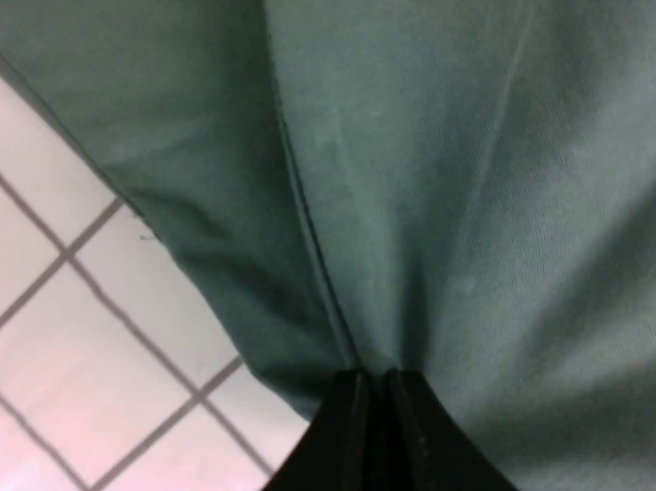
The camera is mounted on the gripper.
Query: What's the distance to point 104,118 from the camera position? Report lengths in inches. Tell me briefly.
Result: The z-distance from the camera to point 104,118 is 5.7 in.
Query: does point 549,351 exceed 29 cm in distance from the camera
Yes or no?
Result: No.
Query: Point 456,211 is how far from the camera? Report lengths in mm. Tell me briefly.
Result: The depth of point 456,211 is 129 mm.
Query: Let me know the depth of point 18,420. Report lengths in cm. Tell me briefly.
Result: The camera is separated from point 18,420 by 16.6 cm.
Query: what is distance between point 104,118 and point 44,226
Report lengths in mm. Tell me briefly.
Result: From point 104,118 to point 44,226 it is 34 mm.
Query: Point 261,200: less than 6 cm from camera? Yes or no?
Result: No.
